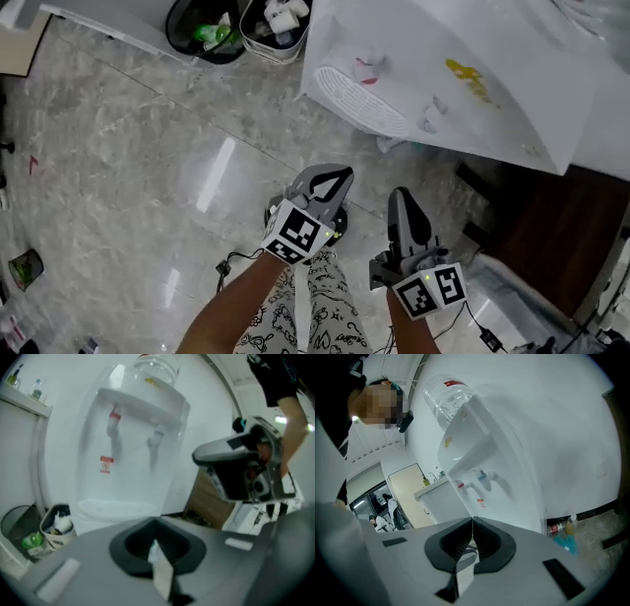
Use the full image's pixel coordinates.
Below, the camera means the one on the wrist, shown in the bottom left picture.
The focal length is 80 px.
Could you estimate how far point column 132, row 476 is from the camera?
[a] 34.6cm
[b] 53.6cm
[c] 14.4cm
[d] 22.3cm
[d] 22.3cm
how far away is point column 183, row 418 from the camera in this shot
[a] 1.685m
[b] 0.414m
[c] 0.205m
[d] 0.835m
[c] 0.205m
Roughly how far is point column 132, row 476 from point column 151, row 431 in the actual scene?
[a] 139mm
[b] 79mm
[a] 139mm
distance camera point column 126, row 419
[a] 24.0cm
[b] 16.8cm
[b] 16.8cm
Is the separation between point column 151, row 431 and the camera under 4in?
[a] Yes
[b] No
[b] No
